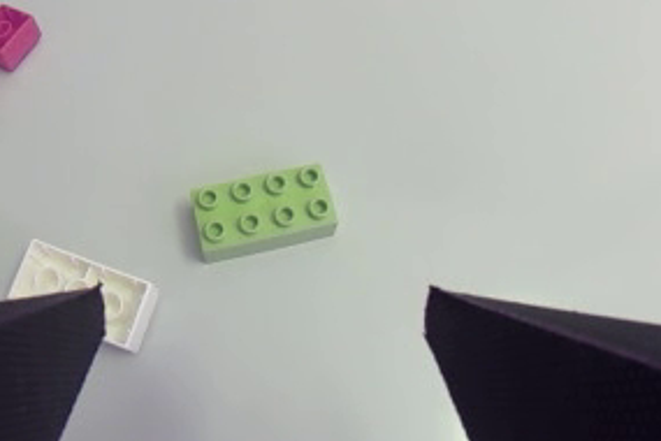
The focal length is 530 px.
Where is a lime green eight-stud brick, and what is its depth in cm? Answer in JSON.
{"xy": [272, 212], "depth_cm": 23.7}
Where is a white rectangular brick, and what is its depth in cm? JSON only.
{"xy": [49, 270], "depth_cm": 22.2}
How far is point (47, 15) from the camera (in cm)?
31.8
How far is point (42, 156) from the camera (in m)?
0.271
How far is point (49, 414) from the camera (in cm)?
8.5
